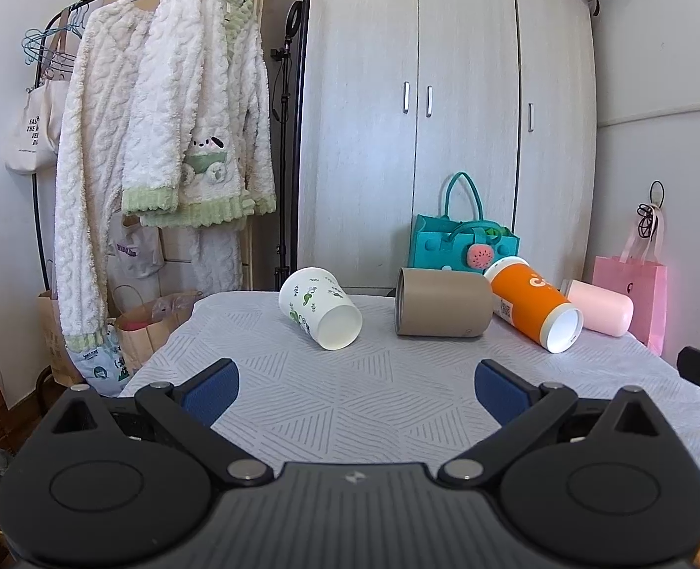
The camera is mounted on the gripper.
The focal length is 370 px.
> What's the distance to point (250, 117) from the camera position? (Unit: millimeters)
919 millimeters
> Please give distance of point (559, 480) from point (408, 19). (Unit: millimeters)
1224 millimeters
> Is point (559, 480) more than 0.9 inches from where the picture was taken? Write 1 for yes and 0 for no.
1
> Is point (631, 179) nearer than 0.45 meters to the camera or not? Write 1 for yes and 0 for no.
0
